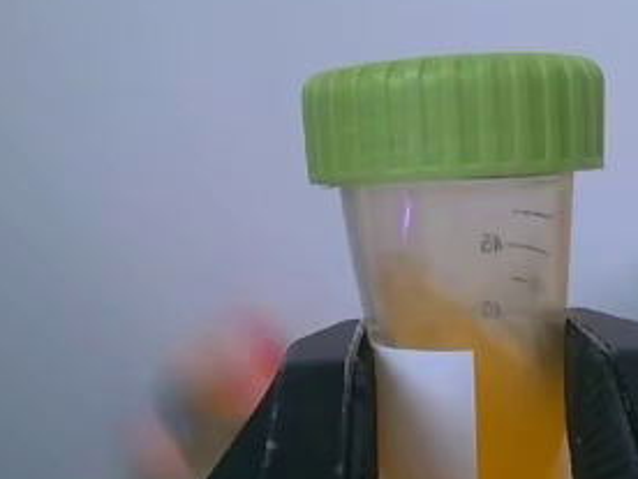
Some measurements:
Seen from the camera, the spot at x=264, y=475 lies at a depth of 2.8 in.
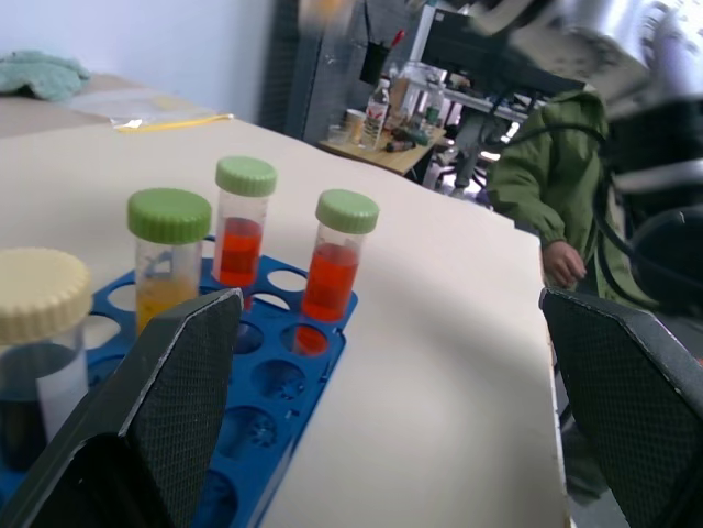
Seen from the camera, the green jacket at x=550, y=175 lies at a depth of 41.7 in.
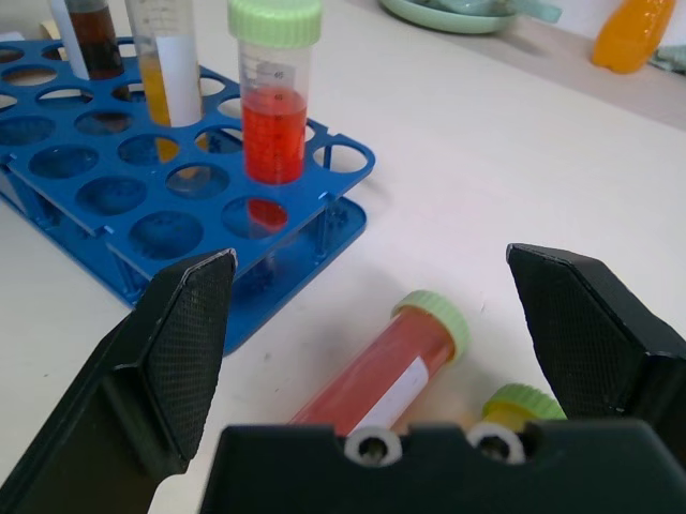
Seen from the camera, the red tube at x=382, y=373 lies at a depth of 6.2 in.
